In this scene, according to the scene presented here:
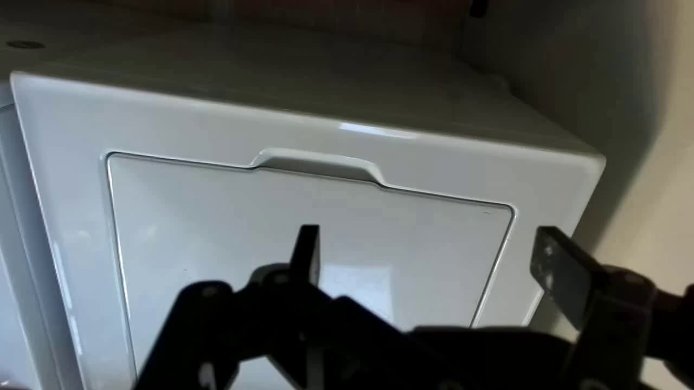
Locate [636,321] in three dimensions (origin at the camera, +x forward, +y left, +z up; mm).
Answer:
(90, -65, -28)

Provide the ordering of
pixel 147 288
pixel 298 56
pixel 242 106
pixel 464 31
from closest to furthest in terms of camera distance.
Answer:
pixel 242 106 < pixel 147 288 < pixel 298 56 < pixel 464 31

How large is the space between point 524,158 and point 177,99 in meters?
0.400

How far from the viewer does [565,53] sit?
0.672 m

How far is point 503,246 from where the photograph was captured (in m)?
0.526

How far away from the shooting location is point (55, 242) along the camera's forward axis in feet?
1.738

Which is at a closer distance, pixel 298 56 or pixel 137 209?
pixel 137 209

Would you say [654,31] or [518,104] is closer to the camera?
[654,31]

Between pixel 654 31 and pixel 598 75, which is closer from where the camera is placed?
pixel 654 31

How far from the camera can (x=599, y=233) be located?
53.4 cm

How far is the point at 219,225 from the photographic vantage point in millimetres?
512

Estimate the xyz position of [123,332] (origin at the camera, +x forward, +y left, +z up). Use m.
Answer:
(0.609, 0.345, -0.209)

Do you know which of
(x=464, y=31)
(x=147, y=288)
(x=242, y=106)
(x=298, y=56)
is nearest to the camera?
(x=242, y=106)

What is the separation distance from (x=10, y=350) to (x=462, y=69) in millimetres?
1029

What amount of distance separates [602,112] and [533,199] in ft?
0.591

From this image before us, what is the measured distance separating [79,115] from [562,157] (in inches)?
21.72

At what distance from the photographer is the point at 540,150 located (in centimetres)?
46.1

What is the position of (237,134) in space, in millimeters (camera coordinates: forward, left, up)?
(456, 128, 72)

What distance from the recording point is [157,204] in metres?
0.499

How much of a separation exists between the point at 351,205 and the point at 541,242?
1.148 ft

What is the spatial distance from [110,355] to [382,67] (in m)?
0.687

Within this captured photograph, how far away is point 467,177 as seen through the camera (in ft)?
1.570

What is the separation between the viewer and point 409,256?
21.01 inches
